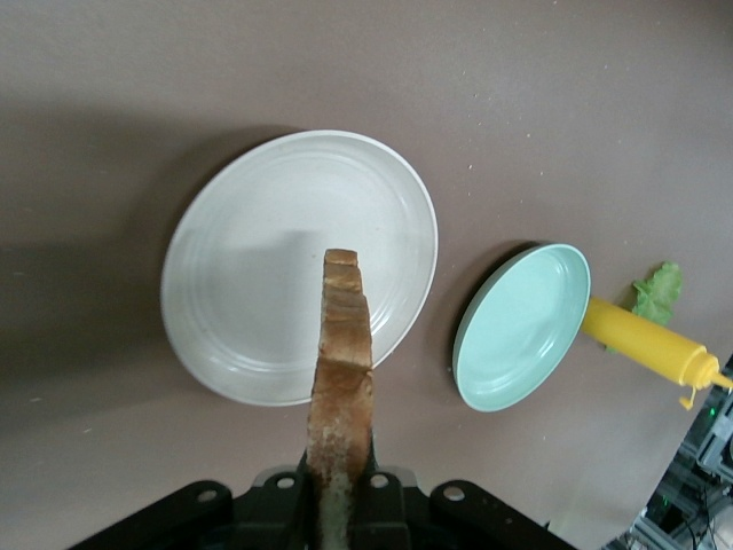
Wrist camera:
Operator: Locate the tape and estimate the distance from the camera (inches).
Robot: not in this picture
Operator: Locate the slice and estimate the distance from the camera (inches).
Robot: [343, 368], 5 inches
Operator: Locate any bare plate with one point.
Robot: [265, 265]
